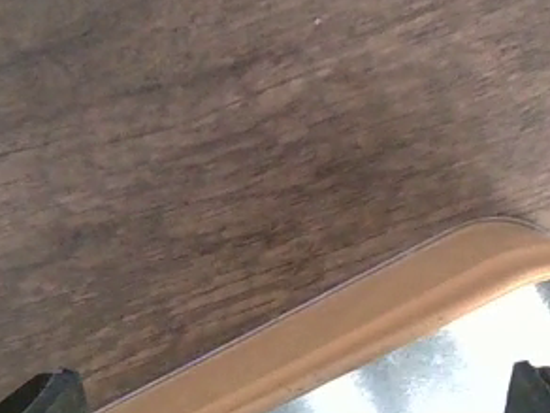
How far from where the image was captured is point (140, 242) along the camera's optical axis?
18.0cm

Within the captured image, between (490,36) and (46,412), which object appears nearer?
(46,412)

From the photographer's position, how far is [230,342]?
0.179 meters

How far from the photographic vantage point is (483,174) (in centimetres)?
17.0

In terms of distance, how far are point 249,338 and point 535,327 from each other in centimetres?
6.6

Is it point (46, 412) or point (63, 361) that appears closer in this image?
point (46, 412)

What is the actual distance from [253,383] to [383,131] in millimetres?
70

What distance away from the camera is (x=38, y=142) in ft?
0.591

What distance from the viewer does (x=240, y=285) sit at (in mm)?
178

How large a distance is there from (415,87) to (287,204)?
41mm

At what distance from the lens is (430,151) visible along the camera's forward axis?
171 millimetres

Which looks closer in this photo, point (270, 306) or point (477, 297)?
point (477, 297)

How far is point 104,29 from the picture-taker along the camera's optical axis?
0.176m

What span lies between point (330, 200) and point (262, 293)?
27 millimetres

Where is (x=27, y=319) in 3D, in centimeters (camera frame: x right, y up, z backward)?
(-6.0, -2.7, -18.4)

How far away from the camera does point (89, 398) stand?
185 millimetres

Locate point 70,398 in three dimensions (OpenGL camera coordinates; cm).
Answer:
(-2.4, -2.3, -9.1)

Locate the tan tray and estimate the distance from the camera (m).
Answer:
(324, 340), 0.134 m
